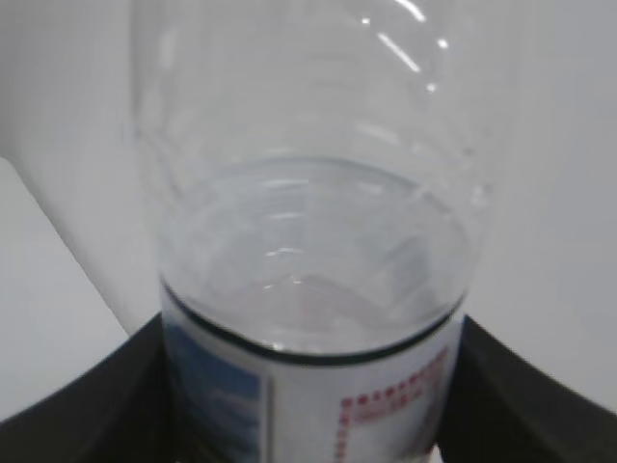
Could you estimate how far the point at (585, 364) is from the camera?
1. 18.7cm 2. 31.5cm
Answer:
2.
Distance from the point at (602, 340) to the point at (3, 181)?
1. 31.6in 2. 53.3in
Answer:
1.
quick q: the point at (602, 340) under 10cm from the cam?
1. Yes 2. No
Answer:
2.
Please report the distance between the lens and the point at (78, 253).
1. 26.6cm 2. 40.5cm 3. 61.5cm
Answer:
3.
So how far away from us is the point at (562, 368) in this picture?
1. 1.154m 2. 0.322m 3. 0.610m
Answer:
2.
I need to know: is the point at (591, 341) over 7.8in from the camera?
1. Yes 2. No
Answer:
1.
